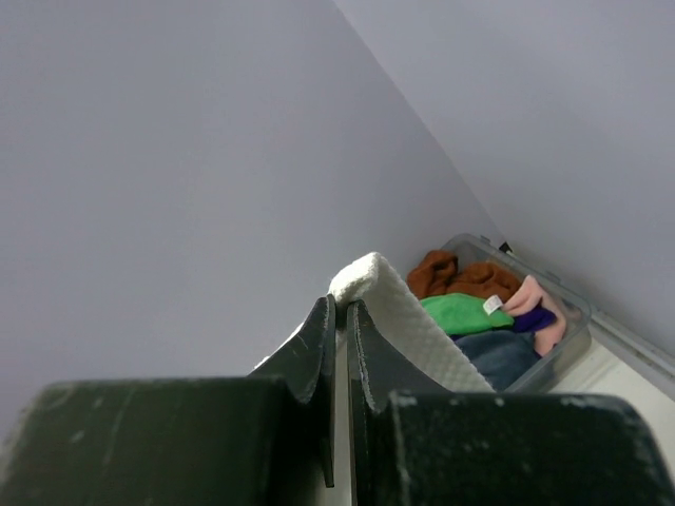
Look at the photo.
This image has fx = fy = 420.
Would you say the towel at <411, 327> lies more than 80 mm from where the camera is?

Yes

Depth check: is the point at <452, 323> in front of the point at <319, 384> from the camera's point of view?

No

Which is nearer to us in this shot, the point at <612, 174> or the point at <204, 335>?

The point at <612, 174>

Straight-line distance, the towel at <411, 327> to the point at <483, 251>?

789 mm

